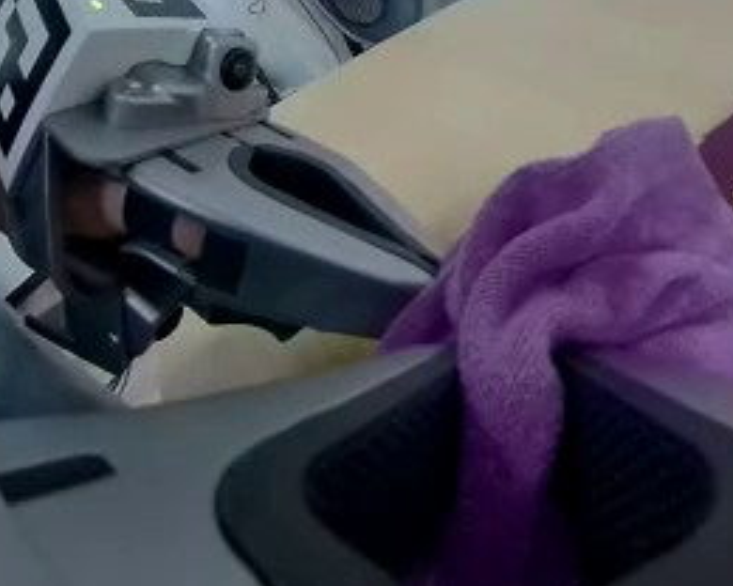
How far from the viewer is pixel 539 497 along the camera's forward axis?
109 millimetres

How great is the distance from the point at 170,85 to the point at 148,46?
0.019m

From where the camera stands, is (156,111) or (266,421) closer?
(266,421)

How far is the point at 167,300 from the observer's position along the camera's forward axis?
0.519 feet

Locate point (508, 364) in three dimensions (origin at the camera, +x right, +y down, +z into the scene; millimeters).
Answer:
(31, 18, 98)

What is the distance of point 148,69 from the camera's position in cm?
14.6

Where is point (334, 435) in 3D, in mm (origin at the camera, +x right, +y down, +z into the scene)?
(-6, 25, 81)

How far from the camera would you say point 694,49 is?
0.216 m

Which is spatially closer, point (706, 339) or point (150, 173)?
point (706, 339)

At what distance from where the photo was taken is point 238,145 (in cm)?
16.7

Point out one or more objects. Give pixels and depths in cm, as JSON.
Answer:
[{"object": "cloth", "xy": [587, 280], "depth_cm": 10.0}]

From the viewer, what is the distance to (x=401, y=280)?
0.138 metres

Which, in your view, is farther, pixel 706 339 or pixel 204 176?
pixel 204 176

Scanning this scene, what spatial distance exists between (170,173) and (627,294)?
0.142 metres

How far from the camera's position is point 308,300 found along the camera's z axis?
0.470 feet

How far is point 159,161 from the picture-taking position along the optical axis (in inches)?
5.57

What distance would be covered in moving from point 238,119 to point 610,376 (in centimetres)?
17.0

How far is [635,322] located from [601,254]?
0.020m
